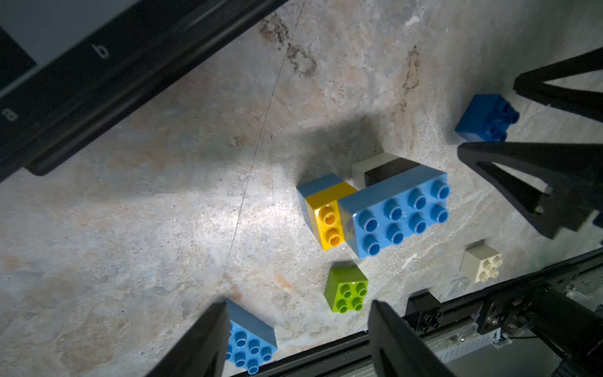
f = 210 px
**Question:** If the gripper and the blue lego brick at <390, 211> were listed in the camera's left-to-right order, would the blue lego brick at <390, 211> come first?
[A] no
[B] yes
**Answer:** [A] no

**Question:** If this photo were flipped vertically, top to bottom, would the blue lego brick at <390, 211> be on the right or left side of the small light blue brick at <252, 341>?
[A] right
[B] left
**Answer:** [A] right

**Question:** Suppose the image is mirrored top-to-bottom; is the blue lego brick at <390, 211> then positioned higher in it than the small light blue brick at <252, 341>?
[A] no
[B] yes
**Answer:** [A] no

